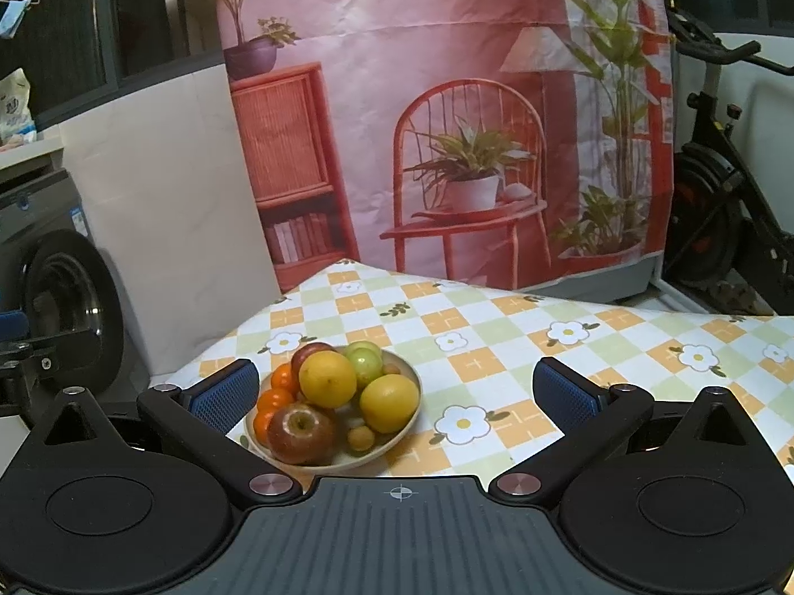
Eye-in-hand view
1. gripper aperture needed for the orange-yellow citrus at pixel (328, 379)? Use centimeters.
Something like 6 cm.
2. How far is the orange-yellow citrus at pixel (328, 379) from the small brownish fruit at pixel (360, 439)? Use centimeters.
Looks like 7 cm.
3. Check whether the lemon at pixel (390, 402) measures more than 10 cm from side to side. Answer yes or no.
no
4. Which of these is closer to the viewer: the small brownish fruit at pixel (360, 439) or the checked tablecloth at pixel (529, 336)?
It's the small brownish fruit.
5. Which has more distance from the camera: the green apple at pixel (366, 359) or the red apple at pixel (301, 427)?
That would be the green apple.
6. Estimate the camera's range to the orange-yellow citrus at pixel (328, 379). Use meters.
Close to 0.37 m.
